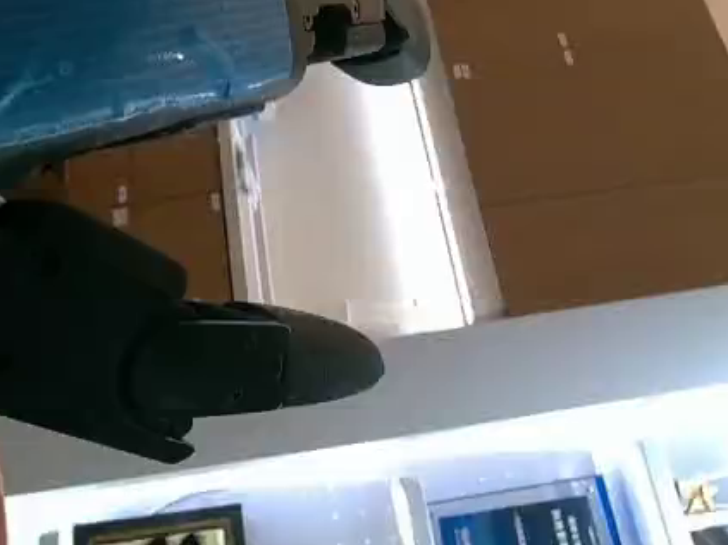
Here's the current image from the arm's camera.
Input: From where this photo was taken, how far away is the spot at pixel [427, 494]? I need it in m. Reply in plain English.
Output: Roughly 1.09 metres from the viewpoint.
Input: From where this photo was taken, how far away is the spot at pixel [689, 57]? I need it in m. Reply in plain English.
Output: Roughly 2.23 metres from the viewpoint.
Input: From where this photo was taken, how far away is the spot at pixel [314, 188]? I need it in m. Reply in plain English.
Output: Roughly 2.26 metres from the viewpoint.
